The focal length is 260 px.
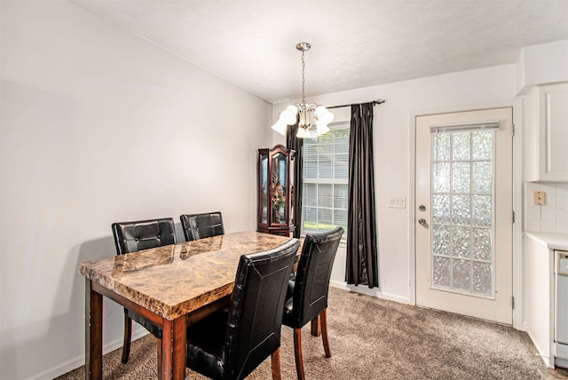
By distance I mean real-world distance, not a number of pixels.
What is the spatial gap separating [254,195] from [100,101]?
6.77ft

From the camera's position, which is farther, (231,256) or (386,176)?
(386,176)

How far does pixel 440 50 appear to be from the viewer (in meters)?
2.38

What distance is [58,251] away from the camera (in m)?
1.80

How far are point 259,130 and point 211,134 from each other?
936mm

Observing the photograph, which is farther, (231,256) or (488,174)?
(488,174)

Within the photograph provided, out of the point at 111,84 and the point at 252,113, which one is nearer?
the point at 111,84

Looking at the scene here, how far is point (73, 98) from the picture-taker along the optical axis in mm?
1871

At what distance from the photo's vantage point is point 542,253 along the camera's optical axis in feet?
7.04

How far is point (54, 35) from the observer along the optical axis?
5.83 feet

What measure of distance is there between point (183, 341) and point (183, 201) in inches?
68.9

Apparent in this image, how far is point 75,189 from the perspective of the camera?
1.88 meters

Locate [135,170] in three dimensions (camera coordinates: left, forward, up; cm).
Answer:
(126, 224, 16)

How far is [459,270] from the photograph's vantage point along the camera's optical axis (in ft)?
9.25

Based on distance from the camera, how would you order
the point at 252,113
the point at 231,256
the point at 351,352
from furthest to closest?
1. the point at 252,113
2. the point at 351,352
3. the point at 231,256

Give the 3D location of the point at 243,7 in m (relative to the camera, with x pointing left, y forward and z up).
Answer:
(0.28, 1.83, 1.26)

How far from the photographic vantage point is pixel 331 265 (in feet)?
6.45

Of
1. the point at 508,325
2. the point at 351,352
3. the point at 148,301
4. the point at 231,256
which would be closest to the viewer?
the point at 148,301

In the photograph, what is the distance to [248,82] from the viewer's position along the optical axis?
321 centimetres

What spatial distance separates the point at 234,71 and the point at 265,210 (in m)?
1.70

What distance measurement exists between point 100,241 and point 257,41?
2057mm

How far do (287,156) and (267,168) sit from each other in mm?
301

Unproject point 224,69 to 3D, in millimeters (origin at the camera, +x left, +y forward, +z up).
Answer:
(651, 2865, 1307)
